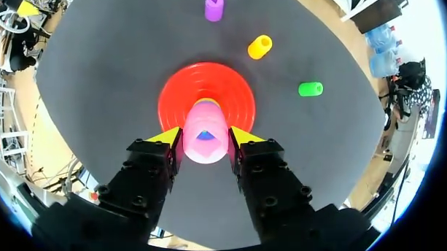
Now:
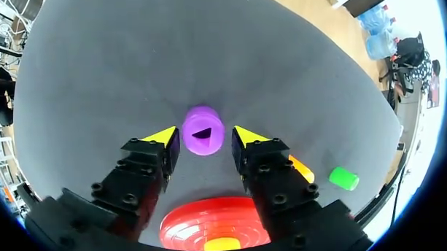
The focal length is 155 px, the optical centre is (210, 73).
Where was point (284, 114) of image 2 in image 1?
[258, 22]
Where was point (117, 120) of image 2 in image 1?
[168, 9]
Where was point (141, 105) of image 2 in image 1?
[185, 3]
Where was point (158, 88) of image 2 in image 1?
out of view
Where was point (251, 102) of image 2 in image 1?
[240, 11]
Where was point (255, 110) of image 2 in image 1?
[242, 15]
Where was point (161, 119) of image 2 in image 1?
[194, 10]
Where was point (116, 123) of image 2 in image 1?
[167, 10]
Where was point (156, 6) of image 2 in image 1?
out of view
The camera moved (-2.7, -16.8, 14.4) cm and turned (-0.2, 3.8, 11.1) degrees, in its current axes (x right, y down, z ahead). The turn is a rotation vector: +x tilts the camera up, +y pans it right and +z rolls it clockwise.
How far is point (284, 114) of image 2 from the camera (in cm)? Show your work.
Match in image 1: (258, 22)
Lens distortion: too large to triangulate
Depth by eye ~ 15.6 cm
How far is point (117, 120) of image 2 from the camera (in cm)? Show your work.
Match in image 1: (168, 9)
Lens distortion: too large to triangulate
Depth by eye ~ 14.6 cm
